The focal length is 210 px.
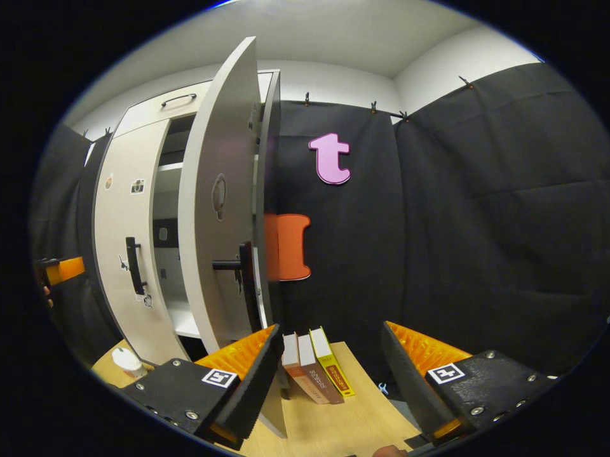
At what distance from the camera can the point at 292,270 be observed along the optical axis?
25.09 inches

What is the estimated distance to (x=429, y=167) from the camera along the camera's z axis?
61.5 centimetres

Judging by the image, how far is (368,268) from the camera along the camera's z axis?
0.680 m

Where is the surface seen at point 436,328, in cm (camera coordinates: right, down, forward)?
(48.5, 43.3, 56.2)

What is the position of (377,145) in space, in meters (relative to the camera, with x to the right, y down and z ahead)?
(0.274, -0.374, 0.703)

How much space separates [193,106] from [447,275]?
0.852m

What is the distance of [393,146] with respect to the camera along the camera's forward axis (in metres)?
0.701

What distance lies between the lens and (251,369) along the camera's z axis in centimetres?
8.0

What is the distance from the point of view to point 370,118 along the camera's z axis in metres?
0.710

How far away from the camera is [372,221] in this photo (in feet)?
2.245

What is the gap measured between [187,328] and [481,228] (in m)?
0.775

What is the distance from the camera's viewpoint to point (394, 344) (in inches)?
3.88

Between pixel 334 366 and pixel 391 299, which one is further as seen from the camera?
pixel 391 299

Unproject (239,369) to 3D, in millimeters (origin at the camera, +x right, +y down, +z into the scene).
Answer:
(-38, 84, 79)

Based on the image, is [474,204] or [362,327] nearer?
[474,204]

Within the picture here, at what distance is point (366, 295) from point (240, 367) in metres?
0.677

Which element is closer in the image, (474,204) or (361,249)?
(474,204)

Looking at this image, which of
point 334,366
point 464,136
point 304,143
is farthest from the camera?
point 304,143

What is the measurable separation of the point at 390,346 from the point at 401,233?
2.212 feet

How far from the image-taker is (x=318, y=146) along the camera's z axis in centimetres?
65.4

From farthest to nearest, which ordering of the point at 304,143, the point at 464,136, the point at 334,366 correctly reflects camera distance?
1. the point at 304,143
2. the point at 464,136
3. the point at 334,366

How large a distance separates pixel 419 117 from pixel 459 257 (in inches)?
24.87

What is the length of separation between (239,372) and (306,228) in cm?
58.3
